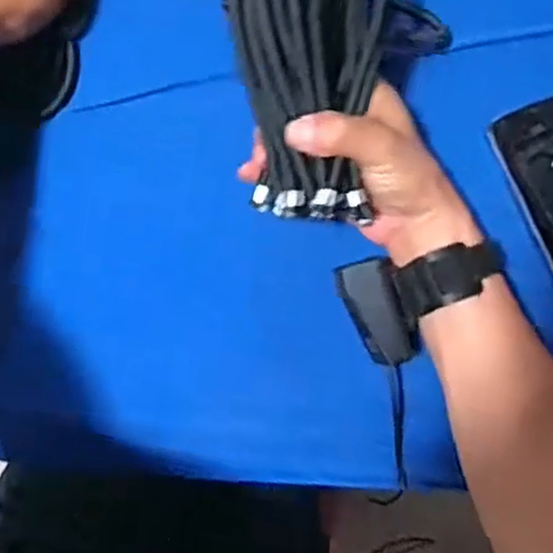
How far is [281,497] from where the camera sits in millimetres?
612

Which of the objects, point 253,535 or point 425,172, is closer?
point 425,172

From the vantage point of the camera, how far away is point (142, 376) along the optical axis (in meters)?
0.533

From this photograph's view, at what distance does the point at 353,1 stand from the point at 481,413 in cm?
25.8

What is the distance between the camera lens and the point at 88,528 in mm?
532

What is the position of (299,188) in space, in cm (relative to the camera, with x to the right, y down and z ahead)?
(1.4, -5.5, 44.6)

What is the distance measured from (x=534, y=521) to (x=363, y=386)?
15.4cm

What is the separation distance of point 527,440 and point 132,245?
11.86 inches

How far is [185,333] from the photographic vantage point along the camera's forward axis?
0.538 metres

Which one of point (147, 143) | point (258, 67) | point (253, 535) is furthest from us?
point (253, 535)

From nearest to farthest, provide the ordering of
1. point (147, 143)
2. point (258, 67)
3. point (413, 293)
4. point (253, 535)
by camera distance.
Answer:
point (258, 67) → point (413, 293) → point (147, 143) → point (253, 535)

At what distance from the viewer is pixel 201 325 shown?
53.8cm

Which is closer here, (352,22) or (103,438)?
(352,22)

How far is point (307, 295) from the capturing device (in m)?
0.533

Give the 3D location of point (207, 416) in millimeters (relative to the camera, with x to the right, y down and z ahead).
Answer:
(-52, 105, 536)

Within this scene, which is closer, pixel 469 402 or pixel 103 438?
pixel 469 402

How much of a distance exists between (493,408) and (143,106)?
32.6cm

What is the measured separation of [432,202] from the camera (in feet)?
1.460

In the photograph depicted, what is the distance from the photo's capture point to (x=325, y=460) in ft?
1.721

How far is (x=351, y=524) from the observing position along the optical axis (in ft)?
3.593

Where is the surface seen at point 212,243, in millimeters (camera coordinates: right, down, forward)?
(-48, -25, 537)

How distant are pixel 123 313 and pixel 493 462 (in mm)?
277

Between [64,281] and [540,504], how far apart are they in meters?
0.349
